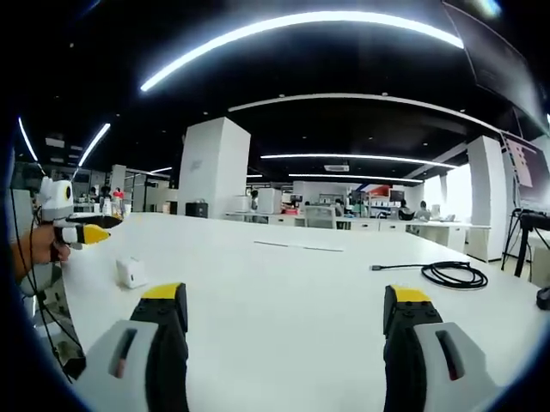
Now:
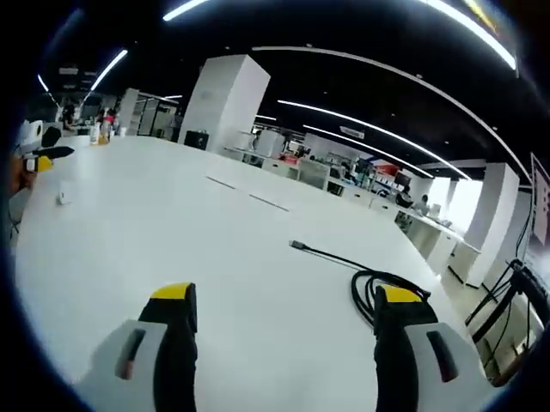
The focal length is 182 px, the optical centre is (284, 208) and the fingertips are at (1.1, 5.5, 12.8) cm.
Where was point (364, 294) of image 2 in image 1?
[435, 276]
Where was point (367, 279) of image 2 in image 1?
[430, 269]
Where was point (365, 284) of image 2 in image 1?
[431, 272]
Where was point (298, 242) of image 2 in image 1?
[375, 265]
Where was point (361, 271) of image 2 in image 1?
[423, 267]
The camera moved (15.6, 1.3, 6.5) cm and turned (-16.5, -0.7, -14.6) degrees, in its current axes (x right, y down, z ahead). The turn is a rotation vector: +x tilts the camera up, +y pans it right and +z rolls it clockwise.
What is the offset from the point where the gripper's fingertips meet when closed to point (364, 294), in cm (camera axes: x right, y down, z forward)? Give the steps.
Match in image 1: (435, 276)
Lens distortion: too large to triangulate
Depth: about 21.8 cm
Right of the camera: about 11.3 cm
Down from the camera: about 12.1 cm
From the fingertips = (right, down, depth) - fingertips = (11.3, 12.1, 21.8) - (1.1, 5.5, 12.8) = (10.2, 6.6, 9.0) cm
Between the fingers? no
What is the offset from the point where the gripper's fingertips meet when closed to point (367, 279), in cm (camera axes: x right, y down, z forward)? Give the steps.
Match in image 1: (430, 269)
Lens distortion: too large to triangulate
Depth: about 25.9 cm
Right of the camera: about 13.6 cm
Down from the camera: about 11.6 cm
From the fingertips = (right, down, depth) - fingertips = (13.6, 11.6, 25.9) - (1.1, 5.5, 12.8) = (12.5, 6.1, 13.1) cm
Between the fingers? no
